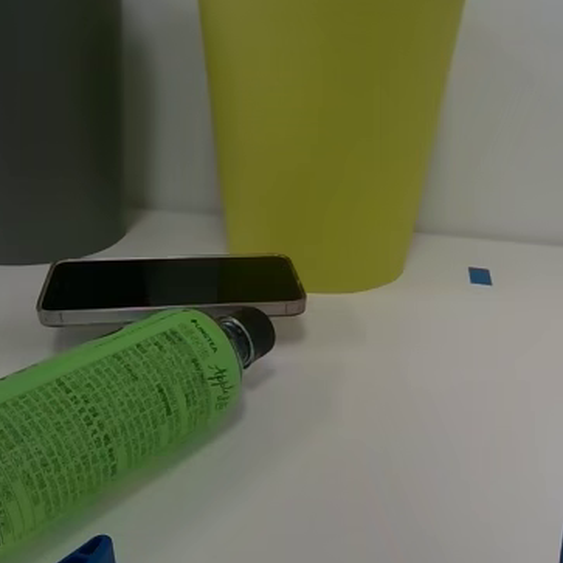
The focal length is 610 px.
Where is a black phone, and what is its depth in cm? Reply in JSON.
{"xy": [171, 286], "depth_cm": 39.2}
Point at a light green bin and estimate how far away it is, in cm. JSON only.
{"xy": [328, 107], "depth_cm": 40.7}
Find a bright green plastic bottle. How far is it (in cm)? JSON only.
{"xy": [95, 416], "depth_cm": 24.8}
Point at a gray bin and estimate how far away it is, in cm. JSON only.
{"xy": [41, 90], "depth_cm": 43.6}
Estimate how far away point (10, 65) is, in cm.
41.7
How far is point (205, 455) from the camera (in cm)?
31.1
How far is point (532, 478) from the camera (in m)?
0.313
